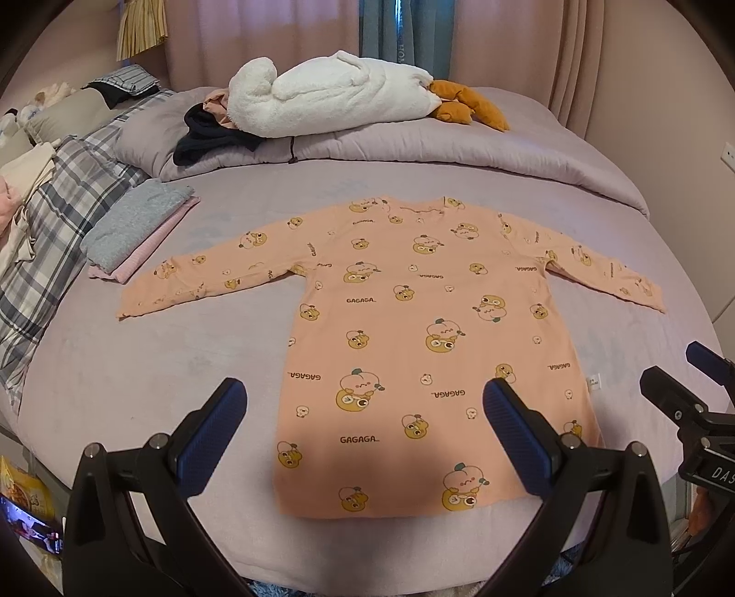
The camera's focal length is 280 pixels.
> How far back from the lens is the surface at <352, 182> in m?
0.525 m
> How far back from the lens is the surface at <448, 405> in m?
0.244 m
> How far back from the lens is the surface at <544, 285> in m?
0.336 m
